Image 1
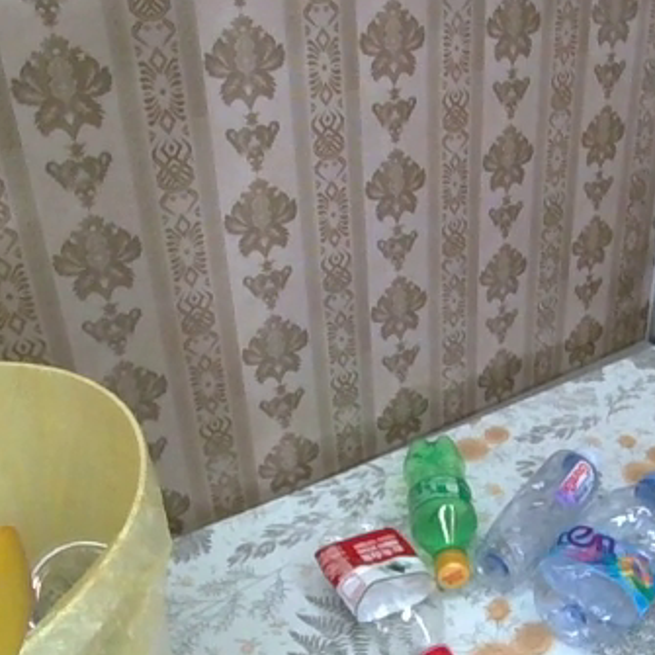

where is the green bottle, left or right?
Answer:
right
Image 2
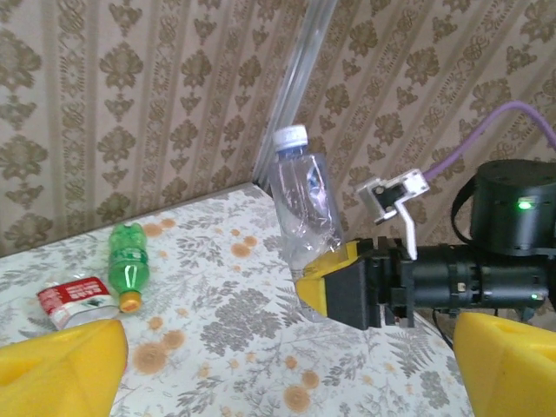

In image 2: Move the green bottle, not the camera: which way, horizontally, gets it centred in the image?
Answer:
right
